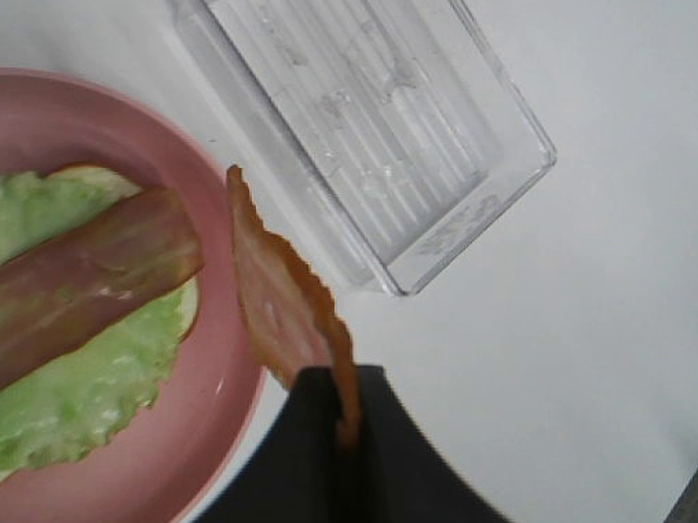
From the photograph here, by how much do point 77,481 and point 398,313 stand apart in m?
0.182

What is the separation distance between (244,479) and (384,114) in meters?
0.332

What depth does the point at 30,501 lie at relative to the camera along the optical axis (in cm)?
28.4

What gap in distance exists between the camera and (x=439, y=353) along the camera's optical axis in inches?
15.56

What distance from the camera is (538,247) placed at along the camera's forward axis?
0.437 meters

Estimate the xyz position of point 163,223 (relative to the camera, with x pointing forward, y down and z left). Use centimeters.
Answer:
(29.5, -1.7, 8.1)

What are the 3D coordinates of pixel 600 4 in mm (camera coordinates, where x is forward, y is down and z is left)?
(486, -184, -180)

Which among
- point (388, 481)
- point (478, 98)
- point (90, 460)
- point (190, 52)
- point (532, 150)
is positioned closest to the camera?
point (388, 481)

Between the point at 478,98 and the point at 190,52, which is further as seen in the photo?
the point at 478,98

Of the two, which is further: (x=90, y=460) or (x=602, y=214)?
(x=602, y=214)

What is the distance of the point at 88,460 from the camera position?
0.294 m

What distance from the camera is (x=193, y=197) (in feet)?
1.047

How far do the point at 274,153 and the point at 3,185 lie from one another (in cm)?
13.3

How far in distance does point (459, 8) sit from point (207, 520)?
345 mm

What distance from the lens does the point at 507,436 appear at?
410 mm

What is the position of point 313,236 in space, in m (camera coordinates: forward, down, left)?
(0.366, -0.014, 0.019)

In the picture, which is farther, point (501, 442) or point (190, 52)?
point (501, 442)

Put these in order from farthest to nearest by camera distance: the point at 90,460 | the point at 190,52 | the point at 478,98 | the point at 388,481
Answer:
1. the point at 478,98
2. the point at 190,52
3. the point at 90,460
4. the point at 388,481

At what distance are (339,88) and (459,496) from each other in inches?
12.93

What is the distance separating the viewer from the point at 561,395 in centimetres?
43.1

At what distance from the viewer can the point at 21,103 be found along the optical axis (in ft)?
0.960

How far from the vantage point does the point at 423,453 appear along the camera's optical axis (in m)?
0.089

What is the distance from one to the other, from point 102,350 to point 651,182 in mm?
390
